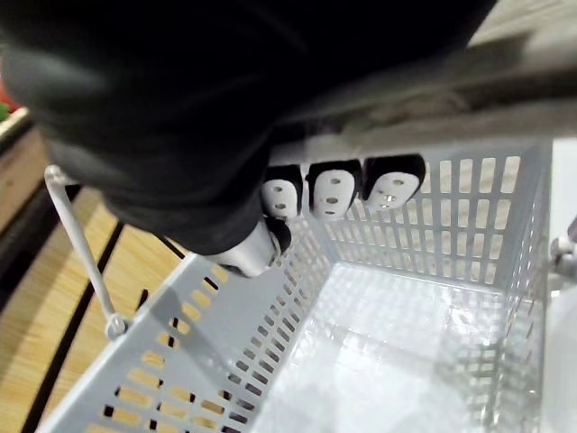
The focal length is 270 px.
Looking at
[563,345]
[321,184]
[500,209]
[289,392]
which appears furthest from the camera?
[289,392]

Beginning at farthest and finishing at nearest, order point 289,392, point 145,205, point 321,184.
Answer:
point 289,392 → point 321,184 → point 145,205

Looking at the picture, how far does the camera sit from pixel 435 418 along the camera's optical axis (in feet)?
0.783

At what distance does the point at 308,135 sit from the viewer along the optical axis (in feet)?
0.211

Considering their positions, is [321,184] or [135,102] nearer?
[135,102]

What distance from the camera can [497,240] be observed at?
23.9 centimetres

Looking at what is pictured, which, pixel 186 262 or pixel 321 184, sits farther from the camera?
pixel 186 262

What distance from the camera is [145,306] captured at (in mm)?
193

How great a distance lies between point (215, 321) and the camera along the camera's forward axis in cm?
23.8

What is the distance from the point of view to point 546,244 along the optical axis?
145 millimetres

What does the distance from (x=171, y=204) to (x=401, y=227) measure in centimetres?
27.2

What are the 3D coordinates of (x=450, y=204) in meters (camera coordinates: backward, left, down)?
(-0.238, -0.148, -0.020)

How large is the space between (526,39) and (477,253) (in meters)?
0.269

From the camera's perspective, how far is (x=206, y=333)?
232mm

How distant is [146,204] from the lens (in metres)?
0.065

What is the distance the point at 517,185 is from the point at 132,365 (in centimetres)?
29.6

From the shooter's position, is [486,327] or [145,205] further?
[486,327]

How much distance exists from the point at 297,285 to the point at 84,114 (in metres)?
0.304

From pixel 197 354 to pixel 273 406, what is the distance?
0.131 m

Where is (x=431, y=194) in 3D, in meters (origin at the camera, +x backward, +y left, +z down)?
(-0.240, -0.132, -0.029)

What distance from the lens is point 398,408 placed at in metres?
0.254

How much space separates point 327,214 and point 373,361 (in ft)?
0.806

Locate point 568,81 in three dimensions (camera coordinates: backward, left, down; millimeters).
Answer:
(-39, -42, -21)
